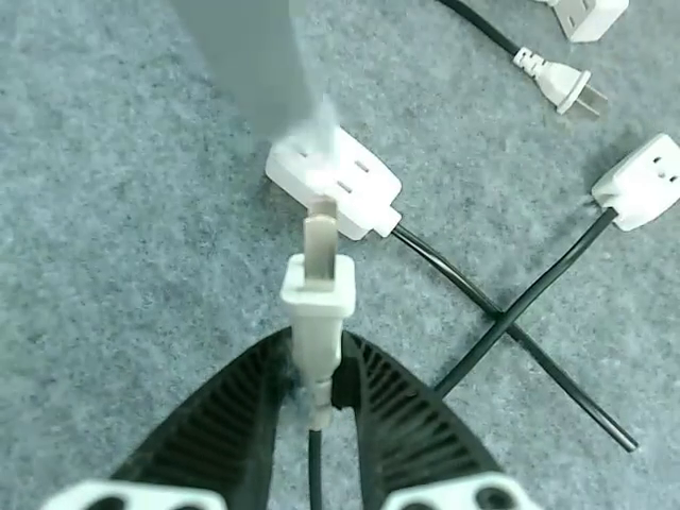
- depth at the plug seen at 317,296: 10 cm
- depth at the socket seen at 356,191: 18 cm
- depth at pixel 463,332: 19 cm
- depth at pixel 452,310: 20 cm
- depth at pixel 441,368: 19 cm
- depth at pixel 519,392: 19 cm
